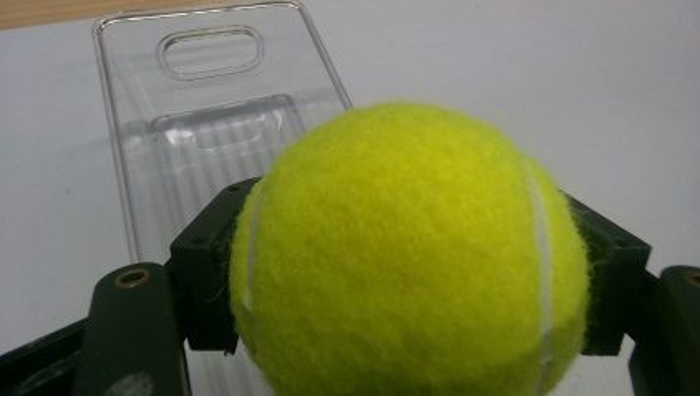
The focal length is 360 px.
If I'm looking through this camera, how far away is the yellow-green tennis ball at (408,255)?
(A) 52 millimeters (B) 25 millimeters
A

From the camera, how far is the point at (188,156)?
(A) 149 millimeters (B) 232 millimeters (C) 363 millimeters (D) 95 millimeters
B

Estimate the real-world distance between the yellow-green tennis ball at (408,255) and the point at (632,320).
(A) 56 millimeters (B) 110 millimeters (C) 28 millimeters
A

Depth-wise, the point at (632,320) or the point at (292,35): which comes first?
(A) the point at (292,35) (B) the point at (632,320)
B

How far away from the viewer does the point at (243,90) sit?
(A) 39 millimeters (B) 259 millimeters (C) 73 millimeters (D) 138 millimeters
B

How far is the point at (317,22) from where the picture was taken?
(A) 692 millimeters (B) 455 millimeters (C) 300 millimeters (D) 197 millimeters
C

